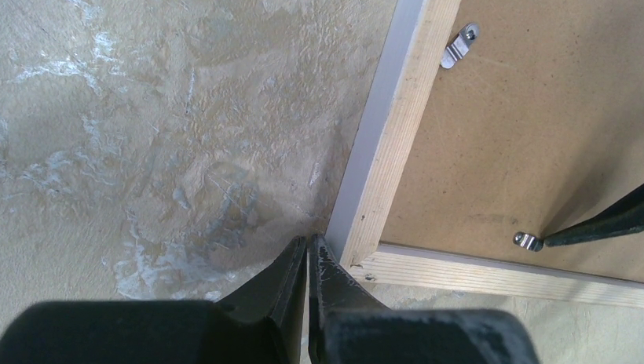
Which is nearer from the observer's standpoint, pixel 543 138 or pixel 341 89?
pixel 341 89

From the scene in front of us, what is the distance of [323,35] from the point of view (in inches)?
5.10

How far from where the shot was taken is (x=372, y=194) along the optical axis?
133 millimetres

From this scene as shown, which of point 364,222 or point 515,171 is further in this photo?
point 515,171

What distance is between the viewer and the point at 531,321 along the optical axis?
22.1 centimetres

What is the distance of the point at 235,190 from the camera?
136 mm

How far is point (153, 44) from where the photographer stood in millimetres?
114

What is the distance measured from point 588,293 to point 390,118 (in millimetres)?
179

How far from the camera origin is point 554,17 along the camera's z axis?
149mm

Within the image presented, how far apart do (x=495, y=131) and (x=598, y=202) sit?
3.77 inches

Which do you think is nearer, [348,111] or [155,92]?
[155,92]

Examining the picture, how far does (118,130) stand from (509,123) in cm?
16.4

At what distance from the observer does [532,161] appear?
168 millimetres

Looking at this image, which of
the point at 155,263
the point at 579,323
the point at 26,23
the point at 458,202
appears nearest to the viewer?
the point at 26,23

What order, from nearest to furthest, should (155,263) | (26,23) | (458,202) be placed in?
1. (26,23)
2. (155,263)
3. (458,202)

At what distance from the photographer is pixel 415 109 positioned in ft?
0.423

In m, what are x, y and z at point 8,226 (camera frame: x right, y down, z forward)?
(-0.107, 0.015, 0.115)

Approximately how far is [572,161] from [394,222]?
0.357ft

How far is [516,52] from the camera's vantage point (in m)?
0.148

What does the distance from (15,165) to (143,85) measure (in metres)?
0.049

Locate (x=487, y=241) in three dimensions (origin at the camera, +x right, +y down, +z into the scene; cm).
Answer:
(8.6, 3.1, 17.3)

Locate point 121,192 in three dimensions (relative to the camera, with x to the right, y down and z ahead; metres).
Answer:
(-0.073, 0.004, 0.123)

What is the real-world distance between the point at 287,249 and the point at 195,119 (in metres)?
0.058
